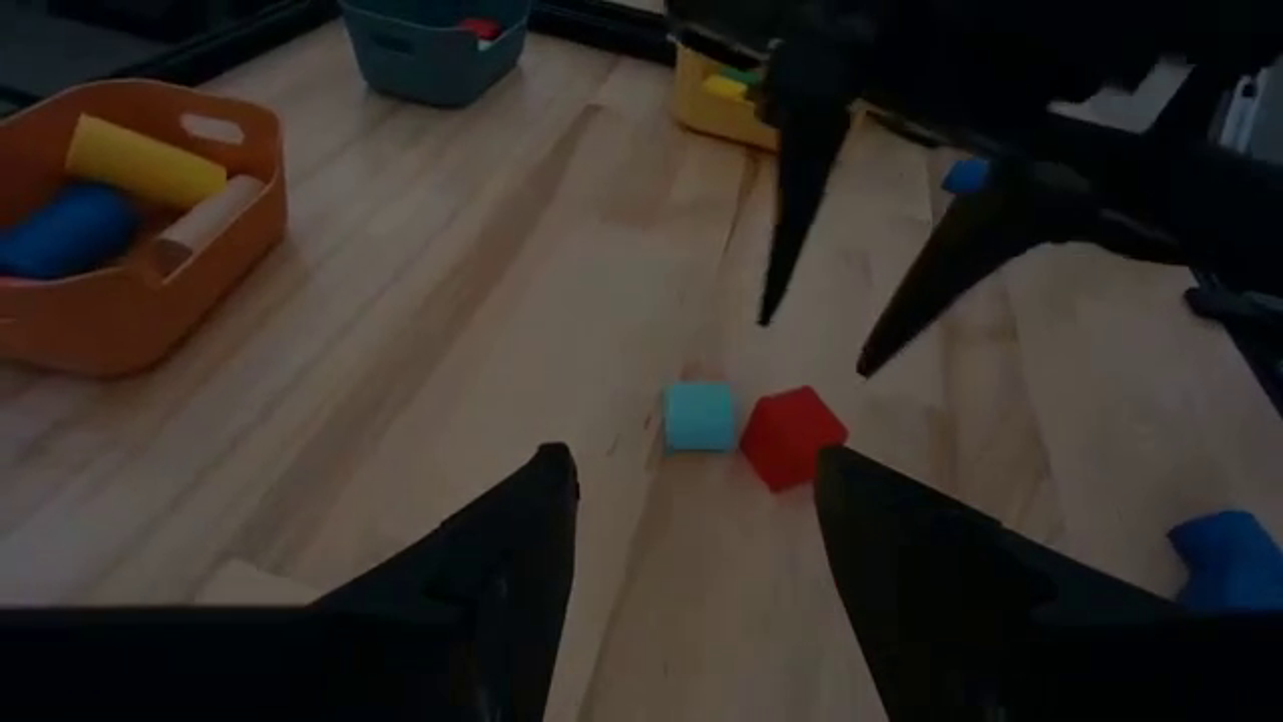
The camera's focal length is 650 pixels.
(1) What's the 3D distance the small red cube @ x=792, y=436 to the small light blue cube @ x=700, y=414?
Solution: 0.042 metres
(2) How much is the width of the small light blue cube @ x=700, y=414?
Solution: 0.031 metres
